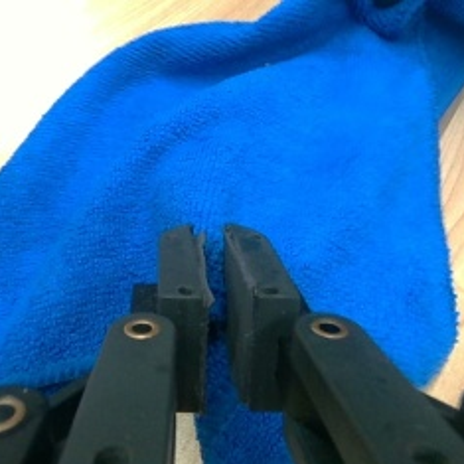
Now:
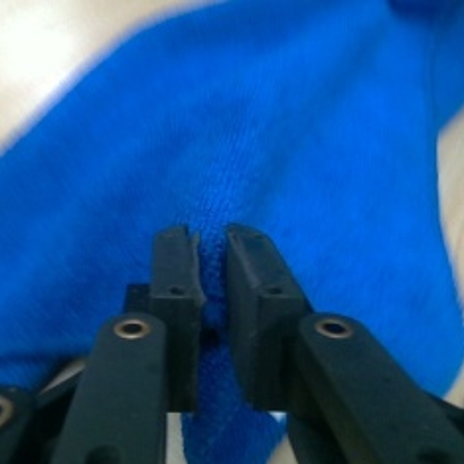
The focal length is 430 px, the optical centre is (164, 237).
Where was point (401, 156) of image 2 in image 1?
[379, 183]
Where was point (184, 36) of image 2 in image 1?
[165, 67]
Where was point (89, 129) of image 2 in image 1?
[71, 161]
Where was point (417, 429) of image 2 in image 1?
on the gripper
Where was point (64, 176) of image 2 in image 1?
[46, 209]
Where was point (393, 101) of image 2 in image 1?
[371, 127]
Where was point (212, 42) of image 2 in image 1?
[192, 72]
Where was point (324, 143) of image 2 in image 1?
[302, 171]
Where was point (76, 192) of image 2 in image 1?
[57, 225]
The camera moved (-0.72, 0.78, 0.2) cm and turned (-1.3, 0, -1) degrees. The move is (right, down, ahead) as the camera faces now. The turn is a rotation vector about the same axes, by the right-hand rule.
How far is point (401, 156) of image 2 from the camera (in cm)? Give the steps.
In image 1: (379, 183)
Lens distortion: small
With the camera's turn undone = (379, 183) rotated by (1.3, 0, 1) degrees = (381, 177)
Disparity in y = 177 - 156 = 21 px
Pixels from centre = 177 - 237 = -60 px
Depth = (focal length · move down - pixels from centre · move ahead) / disparity = (430 · 0.78 - (-60) · 0.2) / 21 = (335.4 - (-12)) / 21 = 347.4 / 21 = 16.5 cm
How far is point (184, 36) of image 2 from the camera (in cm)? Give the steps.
In image 1: (165, 67)
Lens distortion: small
With the camera's turn undone = (165, 67) rotated by (1.3, 0, 1) degrees = (168, 56)
Disparity in y = 56 - 36 = 20 px
Pixels from centre = 56 - 237 = -181 px
Depth = (focal length · move down - pixels from centre · move ahead) / disparity = (430 · 0.78 - (-181) · 0.2) / 20 = (335.4 - (-36.2)) / 20 = 371.6 / 20 = 18.6 cm
